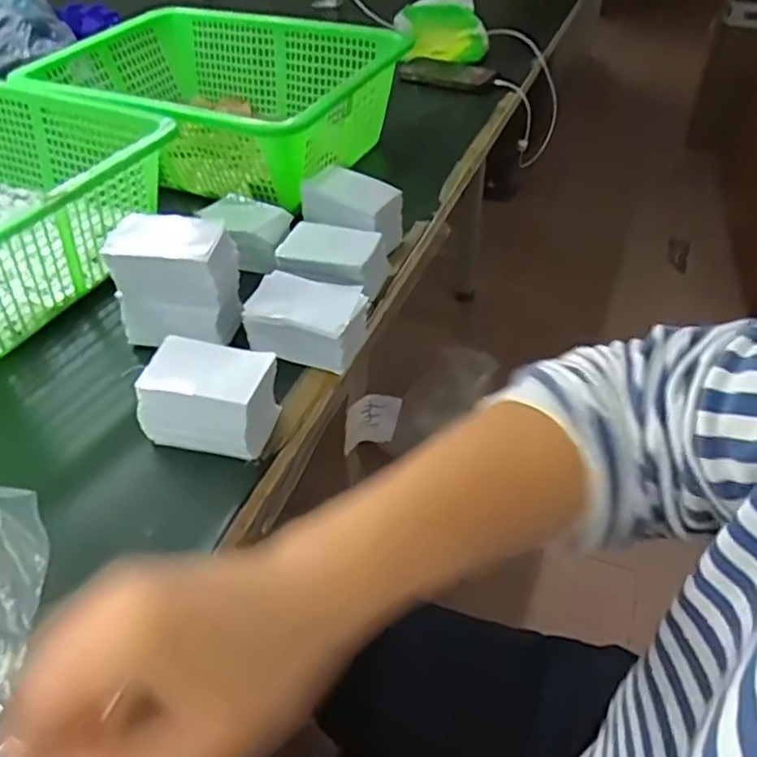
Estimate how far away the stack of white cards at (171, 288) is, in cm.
54.6
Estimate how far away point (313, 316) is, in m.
0.520
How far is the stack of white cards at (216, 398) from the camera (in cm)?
47.2
